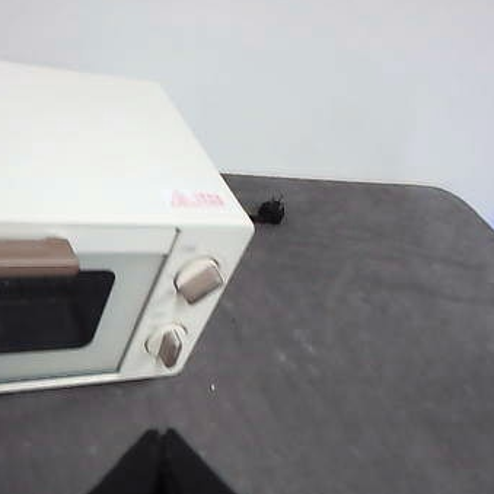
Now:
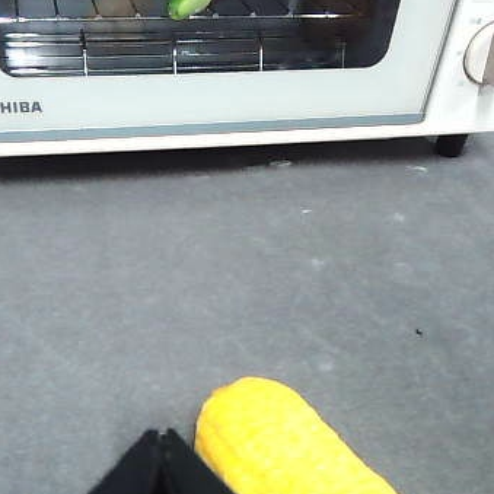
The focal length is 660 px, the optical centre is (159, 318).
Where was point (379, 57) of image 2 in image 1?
[86, 343]
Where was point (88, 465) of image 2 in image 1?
out of view
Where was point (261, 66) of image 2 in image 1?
out of view
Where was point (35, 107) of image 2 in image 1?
out of view
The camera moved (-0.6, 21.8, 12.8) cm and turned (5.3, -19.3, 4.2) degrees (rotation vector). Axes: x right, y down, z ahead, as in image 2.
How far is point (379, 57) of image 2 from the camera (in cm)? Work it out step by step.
Same point in image 1: (86, 343)
Lens distortion: small
With the camera's turn undone = (86, 343) rotated by (-5.3, 19.3, -4.2) degrees = (316, 403)
Disparity in y = 403 - 57 = 346 px
Pixels from centre = 403 - 318 = 85 px
Depth = (focal length × move down - pixels from centre × move ahead) / disparity = (660 × 21.8 - 85 × 12.8) / 346 = (14388 - 1088) / 346 = 13300 / 346 = 38.4 cm
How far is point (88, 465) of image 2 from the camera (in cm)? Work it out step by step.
Same point in image 1: out of view, so can't triangulate
Depth ≈ 25.1 cm
